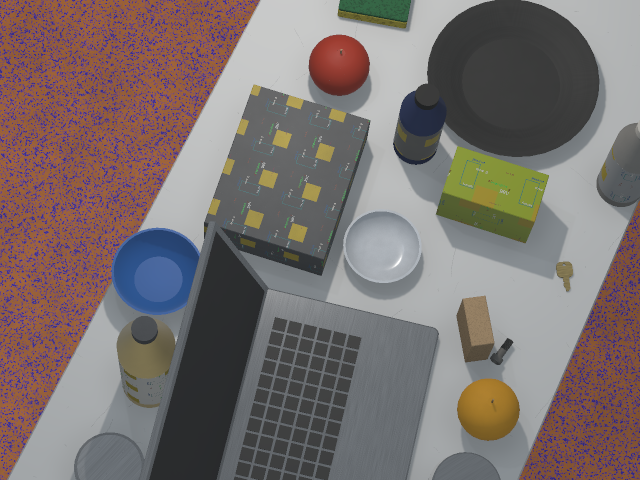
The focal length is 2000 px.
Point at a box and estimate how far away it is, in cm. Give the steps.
Pixel: (288, 178)
Endpoints: (260, 256), (311, 102)
Apparent span = √((311 − 260)² + (256 − 102)²) = 162 px
True span ≈ 20.7 cm
Depth = focal length × true span ÷ apparent span = 2000 × 20.7 ÷ 162 = 255.6 cm
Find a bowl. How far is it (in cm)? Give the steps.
Pixel: (382, 246)
Endpoints: (343, 246), (421, 246)
Apparent span = 421 − 343 = 78 px
True span ≈ 9.9 cm
Depth = focal length × true span ÷ apparent span = 2000 × 9.9 ÷ 78 = 253.8 cm
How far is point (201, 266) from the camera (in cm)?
230.7
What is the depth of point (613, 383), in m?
3.22
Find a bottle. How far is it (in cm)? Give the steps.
Pixel: (145, 359)
Endpoints: (118, 354), (168, 367)
Apparent span = √((168 − 118)² + (367 − 354)²) = 52 px
True span ≈ 6.0 cm
Depth = focal length × true span ÷ apparent span = 2000 × 6.0 ÷ 52 = 230.8 cm
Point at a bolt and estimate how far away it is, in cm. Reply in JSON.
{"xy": [501, 352], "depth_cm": 249.1}
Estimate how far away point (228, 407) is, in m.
2.42
